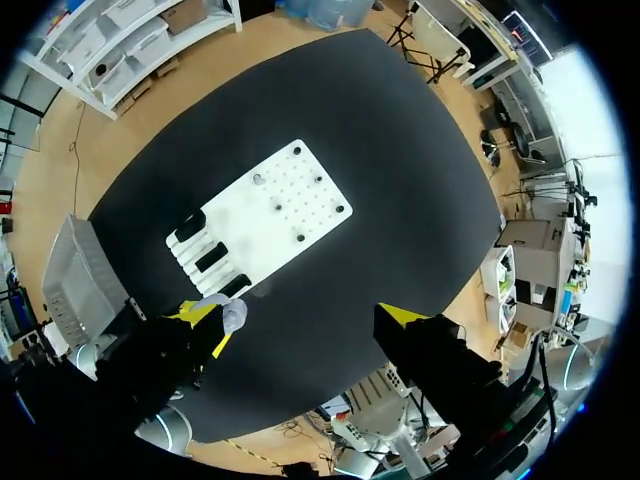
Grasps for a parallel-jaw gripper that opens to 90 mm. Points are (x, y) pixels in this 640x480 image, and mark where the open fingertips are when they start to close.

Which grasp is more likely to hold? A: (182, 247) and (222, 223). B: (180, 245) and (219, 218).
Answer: B

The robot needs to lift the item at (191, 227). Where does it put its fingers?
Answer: [[189, 214], [203, 238]]

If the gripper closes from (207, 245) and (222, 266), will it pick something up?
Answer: Yes

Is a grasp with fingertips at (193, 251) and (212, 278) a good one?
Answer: Yes

